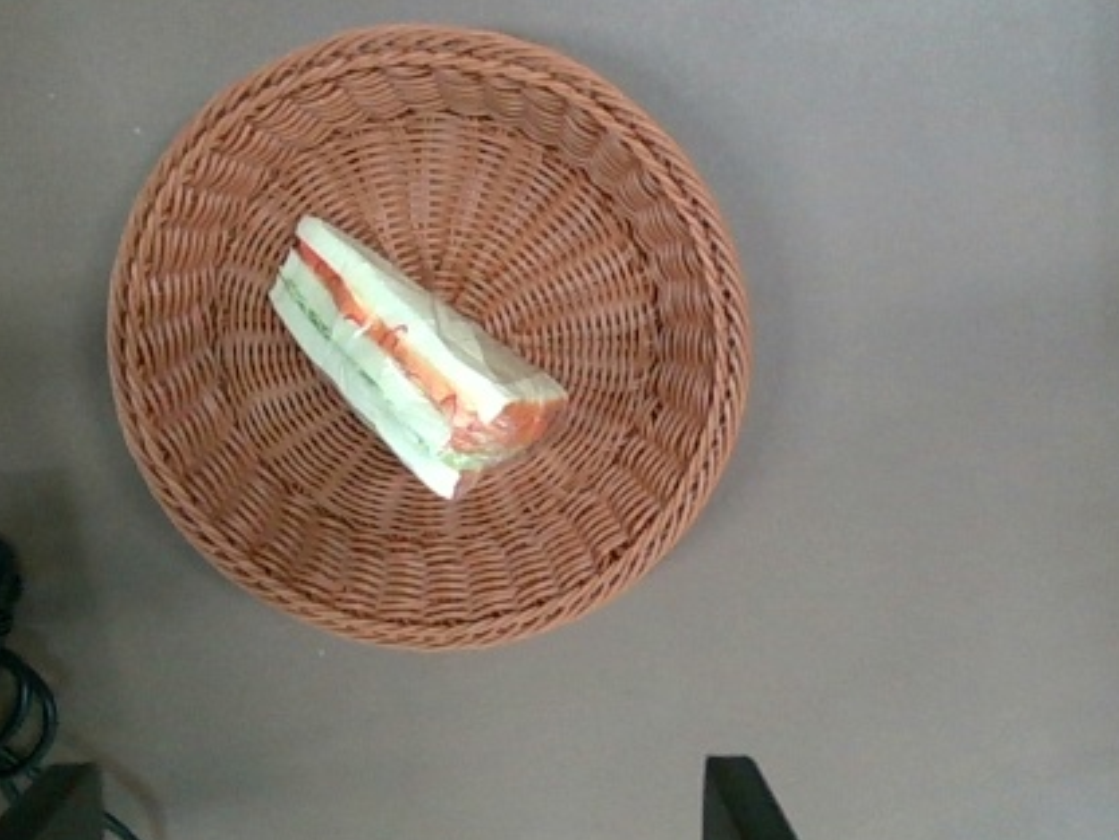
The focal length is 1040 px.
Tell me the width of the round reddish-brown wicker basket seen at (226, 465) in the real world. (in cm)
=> 29.1
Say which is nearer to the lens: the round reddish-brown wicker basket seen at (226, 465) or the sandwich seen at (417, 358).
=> sandwich
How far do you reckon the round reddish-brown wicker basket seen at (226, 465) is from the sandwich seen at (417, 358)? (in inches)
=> 5.9
